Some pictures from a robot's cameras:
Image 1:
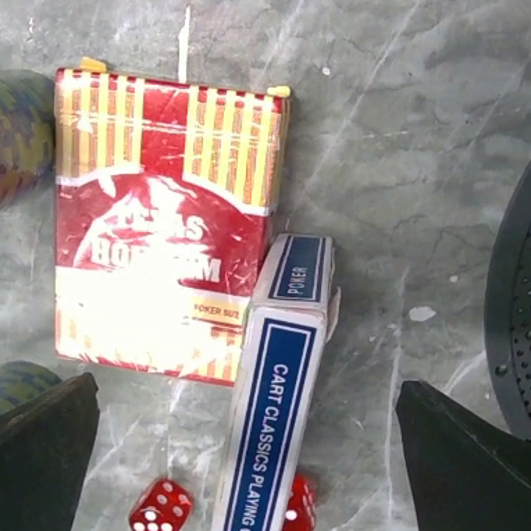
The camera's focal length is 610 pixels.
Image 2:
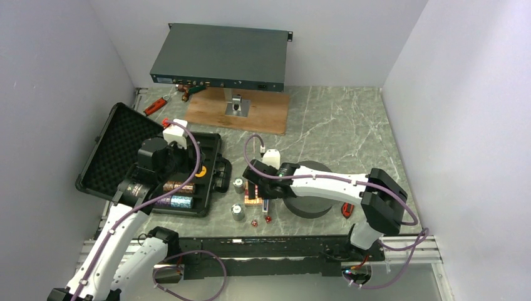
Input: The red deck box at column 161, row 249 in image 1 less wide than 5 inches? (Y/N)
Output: Y
